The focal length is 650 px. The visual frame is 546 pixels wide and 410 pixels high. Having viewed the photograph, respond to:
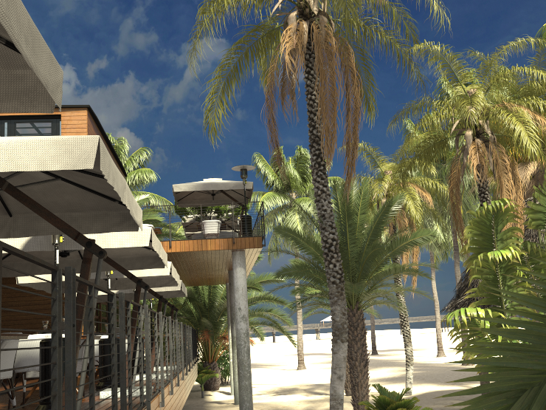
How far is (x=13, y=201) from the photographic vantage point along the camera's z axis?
6.04 m

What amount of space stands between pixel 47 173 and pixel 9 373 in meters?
1.68

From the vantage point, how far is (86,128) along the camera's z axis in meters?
18.1

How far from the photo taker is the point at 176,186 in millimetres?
19506

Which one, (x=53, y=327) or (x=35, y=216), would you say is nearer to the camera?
(x=53, y=327)

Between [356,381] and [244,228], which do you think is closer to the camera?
[356,381]

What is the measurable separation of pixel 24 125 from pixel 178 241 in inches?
207

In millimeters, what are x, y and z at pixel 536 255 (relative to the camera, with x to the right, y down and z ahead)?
(3768, 719, 9201)

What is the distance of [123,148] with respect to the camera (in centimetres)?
4424

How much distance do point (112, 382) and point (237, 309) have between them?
13591 millimetres

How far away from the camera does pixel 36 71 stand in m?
2.57

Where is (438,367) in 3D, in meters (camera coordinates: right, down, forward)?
(9.84, 9.64, 38.35)

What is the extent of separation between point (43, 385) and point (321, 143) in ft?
30.2

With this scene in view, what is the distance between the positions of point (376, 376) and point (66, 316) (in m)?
33.3

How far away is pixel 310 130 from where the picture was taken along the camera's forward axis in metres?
15.5

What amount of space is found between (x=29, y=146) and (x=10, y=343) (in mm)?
2174

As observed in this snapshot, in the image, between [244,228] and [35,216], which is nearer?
[35,216]

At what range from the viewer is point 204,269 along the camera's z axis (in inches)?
892

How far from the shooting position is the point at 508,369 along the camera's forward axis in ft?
4.77

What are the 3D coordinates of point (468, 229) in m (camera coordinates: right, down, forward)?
(2.62, 0.33, 8.62)

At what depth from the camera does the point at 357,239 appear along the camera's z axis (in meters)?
17.0

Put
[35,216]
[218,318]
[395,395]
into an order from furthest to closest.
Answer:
[218,318] → [395,395] → [35,216]

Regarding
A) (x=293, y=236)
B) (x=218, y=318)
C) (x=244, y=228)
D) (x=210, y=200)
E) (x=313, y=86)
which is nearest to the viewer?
(x=313, y=86)
